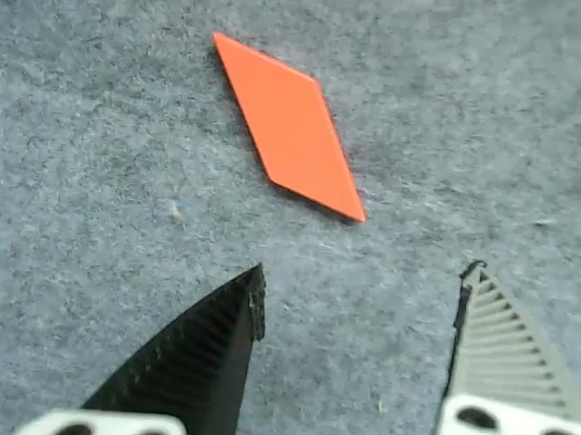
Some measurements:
<question>How far is the surface at (494, 199) from me, looking through this camera? Tell me briefly.</question>
<answer>In camera coordinates, the surface at (494, 199) has a depth of 154mm.</answer>
<question>How far is the surface at (55, 7) from me, looking through this camera? Tell me briefly.</question>
<answer>In camera coordinates, the surface at (55, 7) has a depth of 147mm.</answer>
<question>How far is the surface at (211, 273) from me, looking through this camera? Tell me briefly.</question>
<answer>In camera coordinates, the surface at (211, 273) has a depth of 166mm.</answer>
<question>How far is the surface at (438, 145) from me, looking through this camera? Tell me briefly.</question>
<answer>In camera coordinates, the surface at (438, 145) has a depth of 150mm.</answer>
